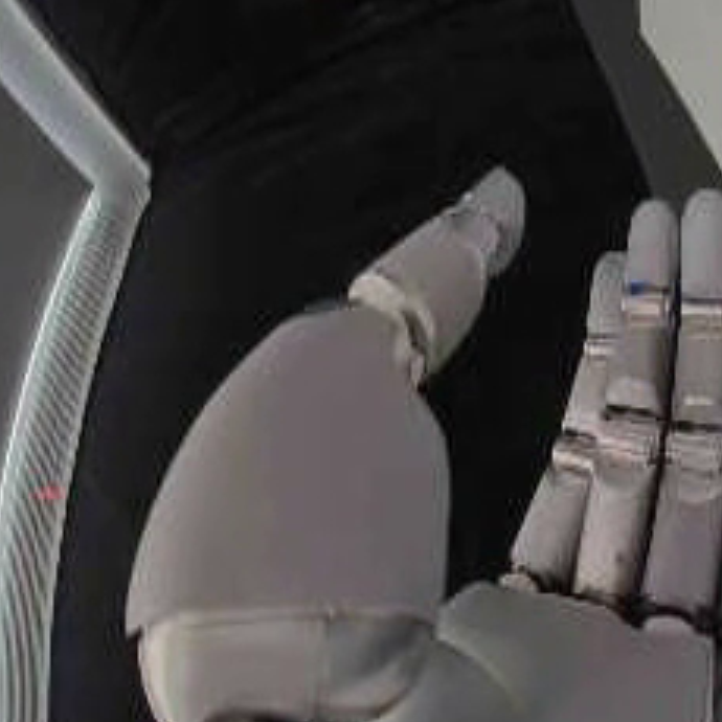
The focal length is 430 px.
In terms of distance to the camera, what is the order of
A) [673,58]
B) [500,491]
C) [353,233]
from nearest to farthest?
[673,58] < [500,491] < [353,233]

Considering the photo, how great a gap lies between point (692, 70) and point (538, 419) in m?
0.514

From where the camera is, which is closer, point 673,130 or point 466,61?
point 673,130

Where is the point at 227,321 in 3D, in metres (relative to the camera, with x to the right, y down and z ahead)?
(-0.359, -0.081, 1.132)

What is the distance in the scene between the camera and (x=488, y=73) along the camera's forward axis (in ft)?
3.078

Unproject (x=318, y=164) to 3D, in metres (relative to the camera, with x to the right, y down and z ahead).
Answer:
(-0.131, -0.428, 1.141)

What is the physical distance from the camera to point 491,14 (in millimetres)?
1007

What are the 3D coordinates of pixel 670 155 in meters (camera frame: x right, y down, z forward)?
(0.282, -0.160, 0.306)

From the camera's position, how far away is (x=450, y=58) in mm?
1024

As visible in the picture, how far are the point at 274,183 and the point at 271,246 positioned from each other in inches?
7.63

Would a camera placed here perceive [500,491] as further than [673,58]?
Yes

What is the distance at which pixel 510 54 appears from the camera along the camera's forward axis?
92.4cm

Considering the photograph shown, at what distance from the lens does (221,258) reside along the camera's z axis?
1.240m

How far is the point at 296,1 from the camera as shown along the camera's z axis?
1146 millimetres

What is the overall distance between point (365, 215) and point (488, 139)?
31.6 cm

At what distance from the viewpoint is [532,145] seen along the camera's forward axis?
0.809m

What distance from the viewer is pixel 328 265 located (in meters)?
0.996

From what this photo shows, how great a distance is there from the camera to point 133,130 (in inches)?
63.12

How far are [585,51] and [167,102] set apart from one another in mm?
1460

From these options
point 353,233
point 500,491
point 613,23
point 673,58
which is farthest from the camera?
point 353,233

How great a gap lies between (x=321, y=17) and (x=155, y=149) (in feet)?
2.991

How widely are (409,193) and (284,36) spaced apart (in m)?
0.723

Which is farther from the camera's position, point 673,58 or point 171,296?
point 171,296
